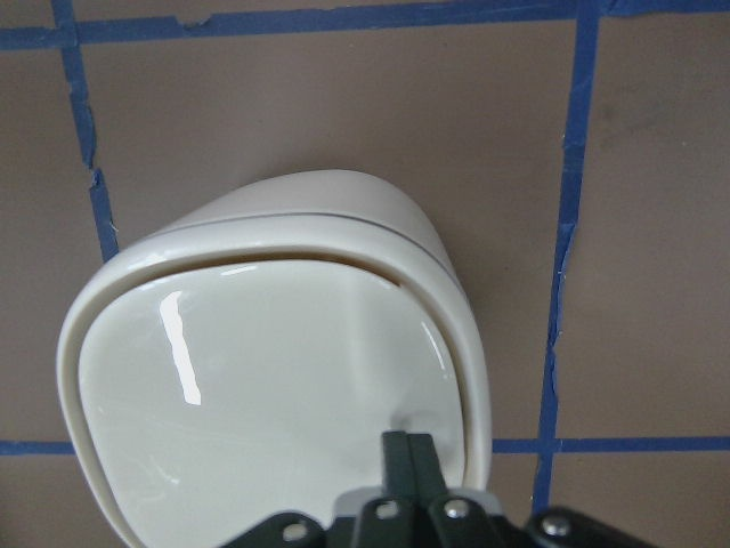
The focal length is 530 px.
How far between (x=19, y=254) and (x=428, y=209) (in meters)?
0.223

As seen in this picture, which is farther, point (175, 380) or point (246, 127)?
point (246, 127)

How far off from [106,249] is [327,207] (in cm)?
17.2

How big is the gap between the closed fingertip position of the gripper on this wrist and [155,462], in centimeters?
7.7

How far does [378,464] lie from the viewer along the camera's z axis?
16.0 cm

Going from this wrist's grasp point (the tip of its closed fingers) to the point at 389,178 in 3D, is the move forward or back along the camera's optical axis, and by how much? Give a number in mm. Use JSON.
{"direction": "forward", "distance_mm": 107}

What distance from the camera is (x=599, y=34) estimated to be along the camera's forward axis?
0.793 ft

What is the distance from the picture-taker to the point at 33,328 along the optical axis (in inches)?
11.94

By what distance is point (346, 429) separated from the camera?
155mm

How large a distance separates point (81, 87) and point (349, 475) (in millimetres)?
224

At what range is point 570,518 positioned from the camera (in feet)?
0.345

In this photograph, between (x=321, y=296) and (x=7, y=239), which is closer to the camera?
(x=321, y=296)

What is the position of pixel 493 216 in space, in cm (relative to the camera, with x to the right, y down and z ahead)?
(6.3, -2.8, 27.3)

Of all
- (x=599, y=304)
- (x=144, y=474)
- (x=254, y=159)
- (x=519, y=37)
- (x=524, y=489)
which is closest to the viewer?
(x=144, y=474)

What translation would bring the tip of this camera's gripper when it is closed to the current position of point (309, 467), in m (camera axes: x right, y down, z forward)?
(-0.030, 0.000, 0.001)

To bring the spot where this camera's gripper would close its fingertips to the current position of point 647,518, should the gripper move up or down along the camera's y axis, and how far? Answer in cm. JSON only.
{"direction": "down", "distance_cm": 9.9}

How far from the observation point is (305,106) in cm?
25.7

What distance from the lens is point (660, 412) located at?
0.309 m

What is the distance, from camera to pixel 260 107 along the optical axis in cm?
25.8

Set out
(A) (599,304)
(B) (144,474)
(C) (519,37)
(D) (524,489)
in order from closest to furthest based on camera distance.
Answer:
(B) (144,474) → (C) (519,37) → (A) (599,304) → (D) (524,489)

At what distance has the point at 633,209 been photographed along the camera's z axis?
0.269 m

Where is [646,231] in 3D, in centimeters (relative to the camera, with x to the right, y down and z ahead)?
(14.2, -2.0, 27.2)

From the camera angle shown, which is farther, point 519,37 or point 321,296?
point 519,37

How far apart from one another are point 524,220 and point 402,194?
0.218ft

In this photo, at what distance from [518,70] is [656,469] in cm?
25.3

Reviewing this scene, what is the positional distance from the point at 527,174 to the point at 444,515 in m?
0.194

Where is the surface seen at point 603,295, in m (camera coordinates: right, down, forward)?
(0.126, 0.013, 0.285)
